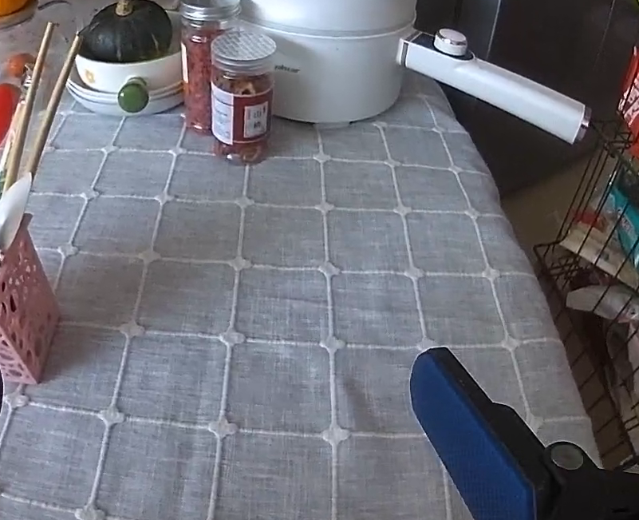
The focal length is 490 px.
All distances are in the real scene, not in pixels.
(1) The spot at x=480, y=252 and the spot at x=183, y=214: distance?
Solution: 0.266 meters
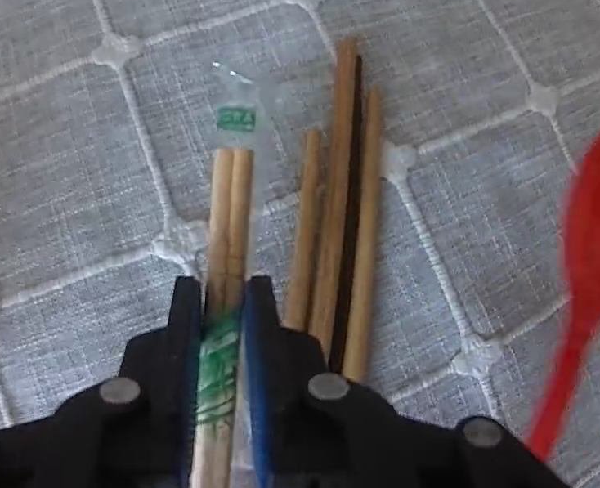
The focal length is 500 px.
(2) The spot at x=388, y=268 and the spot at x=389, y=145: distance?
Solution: 0.041 meters
